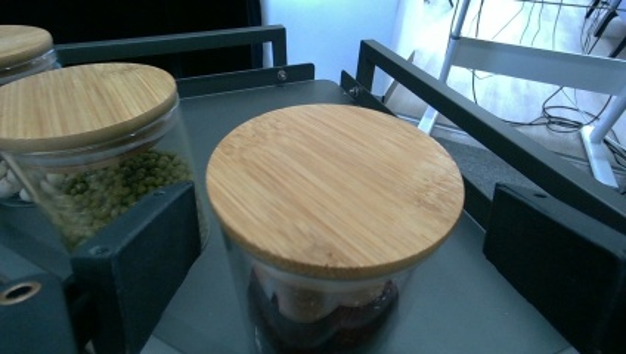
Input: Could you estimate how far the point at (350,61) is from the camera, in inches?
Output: 65.4 in
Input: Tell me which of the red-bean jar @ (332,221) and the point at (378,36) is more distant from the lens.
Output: The point at (378,36)
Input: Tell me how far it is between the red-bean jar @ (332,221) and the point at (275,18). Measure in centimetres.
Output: 180.9 cm
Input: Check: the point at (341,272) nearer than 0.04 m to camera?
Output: Nope
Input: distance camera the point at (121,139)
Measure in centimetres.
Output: 10.8 cm
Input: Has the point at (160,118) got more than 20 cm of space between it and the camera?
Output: Nope
